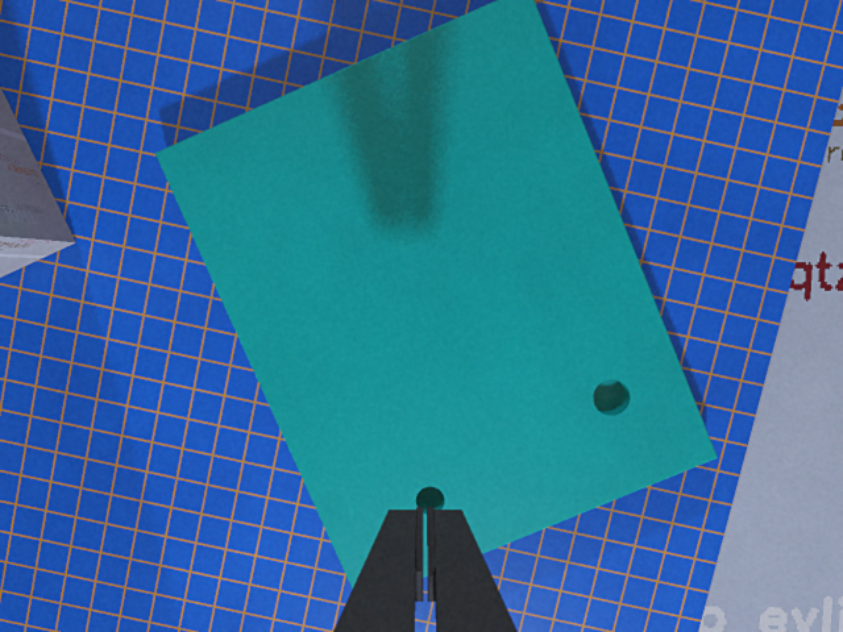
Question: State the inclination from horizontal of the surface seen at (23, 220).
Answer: About 90°

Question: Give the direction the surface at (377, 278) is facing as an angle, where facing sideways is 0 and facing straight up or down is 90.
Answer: About 90°

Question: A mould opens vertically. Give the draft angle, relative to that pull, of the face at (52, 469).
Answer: About 90°

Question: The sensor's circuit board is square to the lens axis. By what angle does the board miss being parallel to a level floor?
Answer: About 4°

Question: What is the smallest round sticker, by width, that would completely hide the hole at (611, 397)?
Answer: About 1.2 cm

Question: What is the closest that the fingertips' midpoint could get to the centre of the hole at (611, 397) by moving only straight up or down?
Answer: About 6.2 cm

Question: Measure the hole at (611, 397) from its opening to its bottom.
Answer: About 0.6 cm

